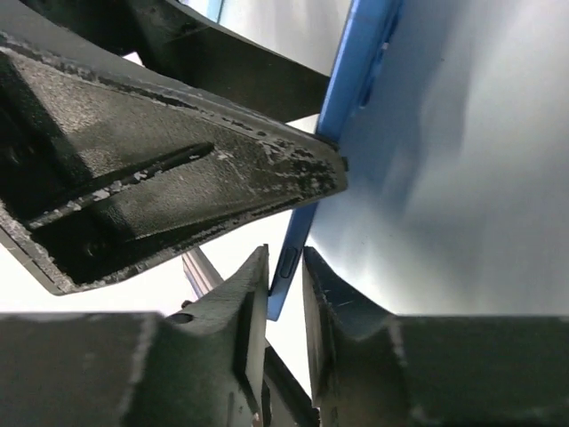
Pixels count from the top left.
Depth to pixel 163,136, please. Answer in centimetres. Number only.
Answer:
8.8
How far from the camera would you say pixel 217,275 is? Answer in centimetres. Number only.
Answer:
45.4
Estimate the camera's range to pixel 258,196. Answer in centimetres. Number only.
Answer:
9.7
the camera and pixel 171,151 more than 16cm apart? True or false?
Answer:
False
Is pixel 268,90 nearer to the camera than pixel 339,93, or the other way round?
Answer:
pixel 339,93
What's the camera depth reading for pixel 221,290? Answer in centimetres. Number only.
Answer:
9.7
